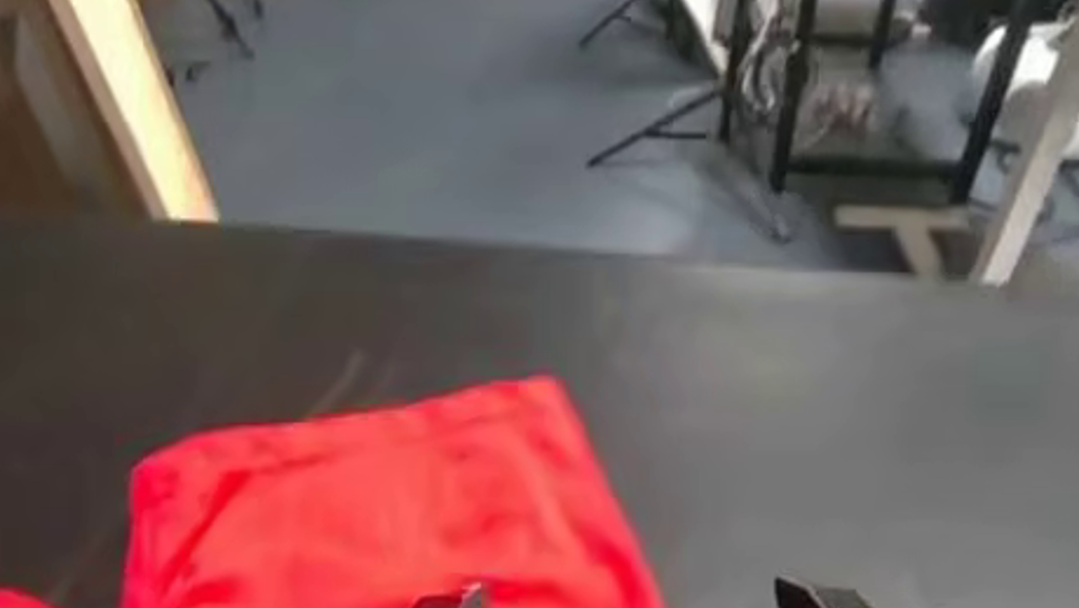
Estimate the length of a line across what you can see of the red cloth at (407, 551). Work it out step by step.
Real span ≈ 14.7 cm
Edges: (125, 592), (622, 520)
Span in pixels = √((622 - 125)² + (592 - 520)²) = 502 px
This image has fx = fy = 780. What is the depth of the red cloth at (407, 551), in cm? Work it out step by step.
Distance = focal length × real span / span in pixels = 780 × 14.7 / 502 = 22.8 cm
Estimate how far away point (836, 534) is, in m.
0.251
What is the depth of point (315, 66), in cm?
273.0
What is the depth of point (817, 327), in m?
0.327
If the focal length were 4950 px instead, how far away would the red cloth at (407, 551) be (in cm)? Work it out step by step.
Distance = focal length × real span / span in pixels = 4950 × 14.7 / 502 = 145.0 cm
